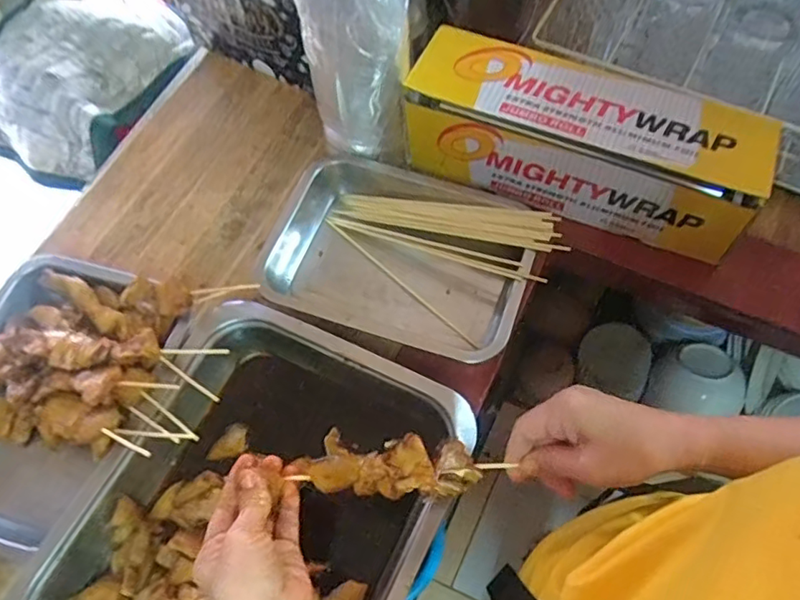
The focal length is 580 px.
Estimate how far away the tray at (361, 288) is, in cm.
60.2
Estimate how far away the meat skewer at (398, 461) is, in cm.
43.1
